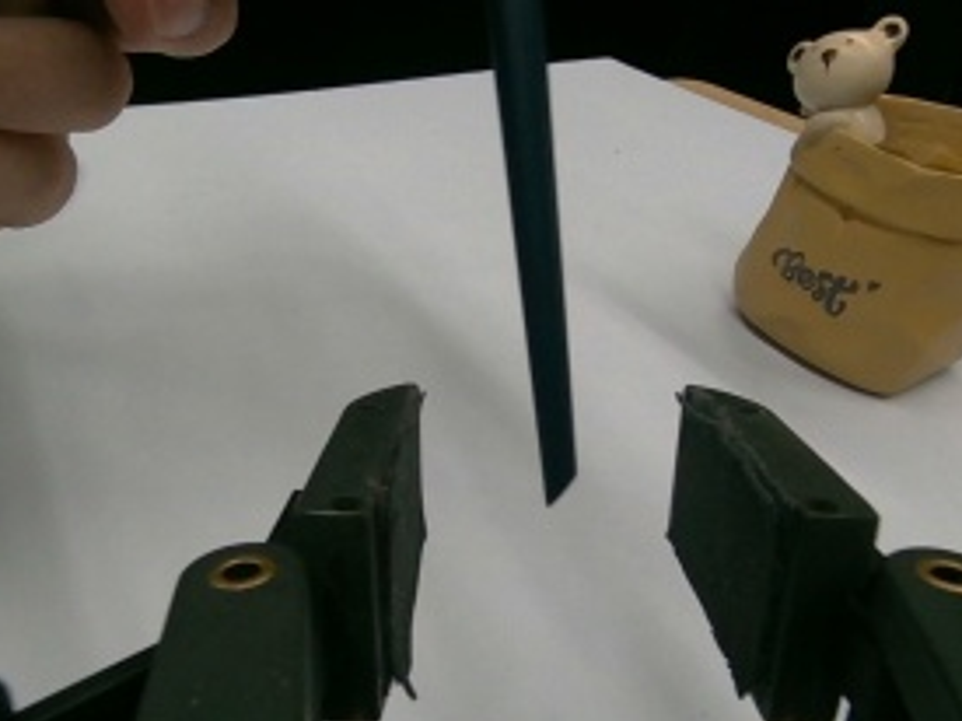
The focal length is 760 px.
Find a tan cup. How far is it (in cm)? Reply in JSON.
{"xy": [879, 253], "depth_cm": 23.2}
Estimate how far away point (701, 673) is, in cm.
16.9
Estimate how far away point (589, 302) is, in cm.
29.3
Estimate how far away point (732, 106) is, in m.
0.551
